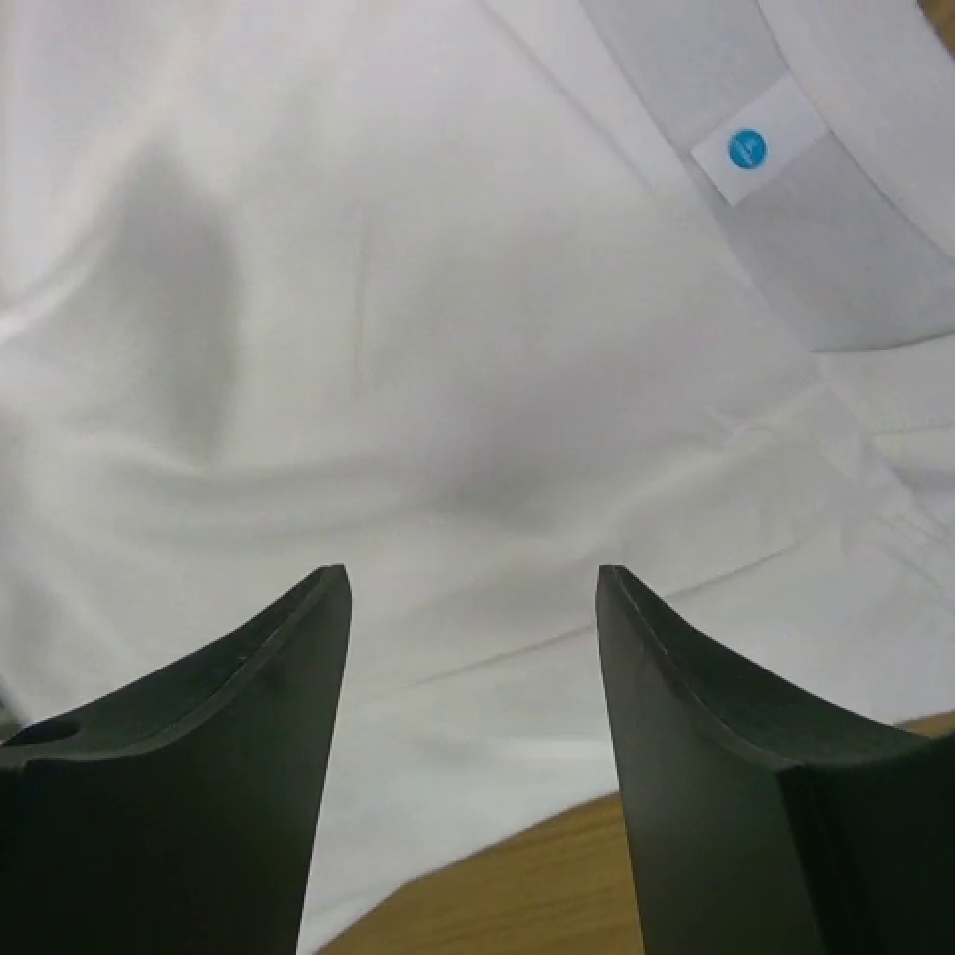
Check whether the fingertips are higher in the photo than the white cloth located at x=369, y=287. no
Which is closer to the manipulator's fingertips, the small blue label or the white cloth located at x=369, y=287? the white cloth
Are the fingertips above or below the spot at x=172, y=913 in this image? above
